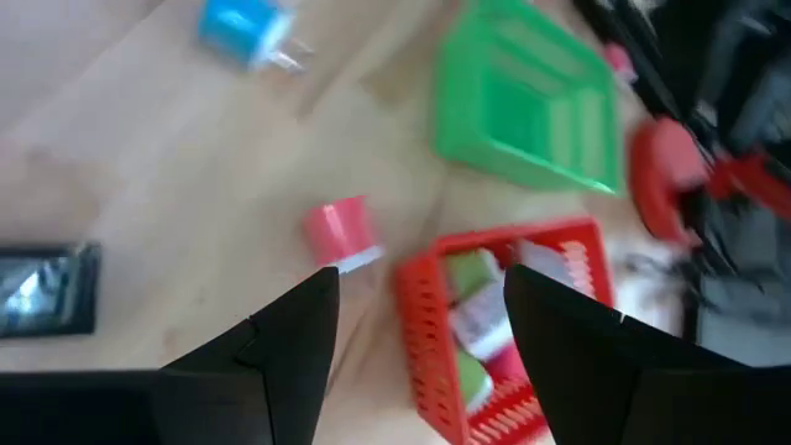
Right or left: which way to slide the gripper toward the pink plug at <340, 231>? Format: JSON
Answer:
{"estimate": "left"}
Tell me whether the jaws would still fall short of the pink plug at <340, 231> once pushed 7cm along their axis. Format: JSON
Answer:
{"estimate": true}
